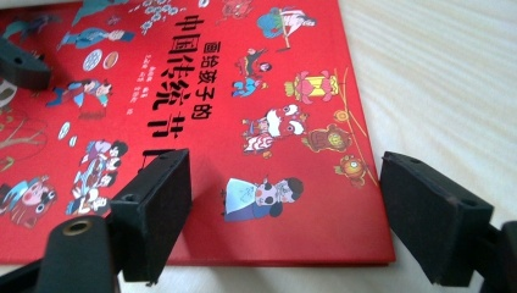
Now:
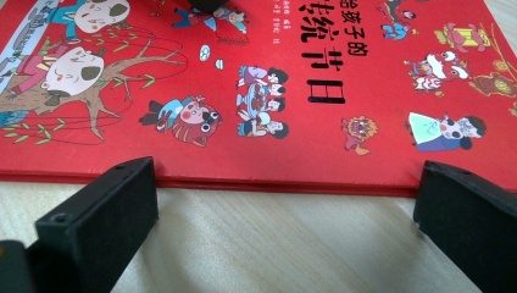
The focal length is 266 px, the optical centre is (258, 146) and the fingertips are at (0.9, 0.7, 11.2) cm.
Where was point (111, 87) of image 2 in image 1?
out of view
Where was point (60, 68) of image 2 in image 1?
out of view
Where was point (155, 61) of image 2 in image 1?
[20, 143]
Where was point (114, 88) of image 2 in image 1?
out of view
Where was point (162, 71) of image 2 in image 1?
[22, 152]
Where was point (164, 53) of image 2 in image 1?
[30, 134]
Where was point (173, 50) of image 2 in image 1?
[38, 130]
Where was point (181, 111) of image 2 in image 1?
[24, 193]
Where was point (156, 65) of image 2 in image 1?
[19, 147]
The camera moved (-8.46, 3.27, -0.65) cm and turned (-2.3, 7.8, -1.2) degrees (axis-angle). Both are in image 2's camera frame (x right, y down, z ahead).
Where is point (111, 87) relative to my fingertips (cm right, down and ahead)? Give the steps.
In image 1: out of view, so can't triangulate
Depth ≈ 11.2 cm
Right of the camera = (x - centre x) * depth / focal length = (111 - 258) * 11.2 / 266 = -6.2 cm
Down from the camera = (y - centre y) * depth / focal length = (87 - 146) * 11.2 / 266 = -2.5 cm
Offset = (right, down, depth) - fingertips = (-6.2, -2.5, 11.2) - (0.9, 0.7, 11.2) = (-7.1, -3.2, 0.0) cm
Is that point where the fingertips would close? no
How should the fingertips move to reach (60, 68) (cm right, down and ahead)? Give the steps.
In image 1: out of view, so can't triangulate
Depth ≈ 11.9 cm
Right of the camera = (x - centre x) * depth / focal length = (60 - 258) * 11.9 / 266 = -8.9 cm
Down from the camera = (y - centre y) * depth / focal length = (68 - 146) * 11.9 / 266 = -3.5 cm
Offset = (right, down, depth) - fingertips = (-8.9, -3.5, 11.9) - (0.9, 0.7, 11.2) = (-9.8, -4.2, 0.7) cm
Is that point where the fingertips would close? no
